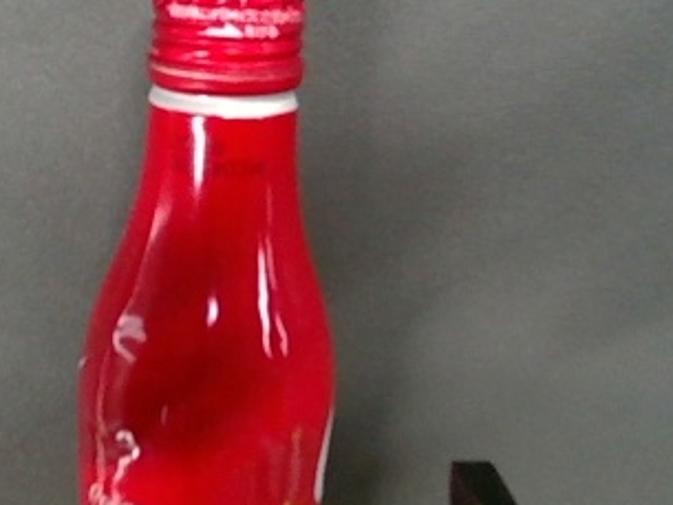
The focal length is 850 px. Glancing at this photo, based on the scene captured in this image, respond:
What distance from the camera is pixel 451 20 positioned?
0.175 meters

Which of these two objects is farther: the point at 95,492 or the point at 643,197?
the point at 643,197

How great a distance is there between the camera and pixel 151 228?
14.5 centimetres

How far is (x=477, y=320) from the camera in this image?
20.0 centimetres

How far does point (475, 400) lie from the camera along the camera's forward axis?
207mm

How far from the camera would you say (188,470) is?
0.147 m

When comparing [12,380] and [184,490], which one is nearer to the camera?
[184,490]

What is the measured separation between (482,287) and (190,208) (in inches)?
3.17

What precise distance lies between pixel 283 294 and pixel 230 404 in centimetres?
2.1

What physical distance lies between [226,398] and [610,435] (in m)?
0.109

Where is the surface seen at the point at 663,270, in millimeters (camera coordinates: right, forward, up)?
(72, 200, -4)

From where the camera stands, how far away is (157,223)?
0.474 ft

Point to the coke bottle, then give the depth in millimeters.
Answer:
[201,406], 146 millimeters

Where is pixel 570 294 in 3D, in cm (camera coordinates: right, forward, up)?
(5.2, 20.0, -0.9)

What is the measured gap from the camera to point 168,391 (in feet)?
0.476

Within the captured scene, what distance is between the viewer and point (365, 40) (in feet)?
0.574

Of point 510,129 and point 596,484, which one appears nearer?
point 510,129

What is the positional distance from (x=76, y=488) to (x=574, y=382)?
0.122 metres
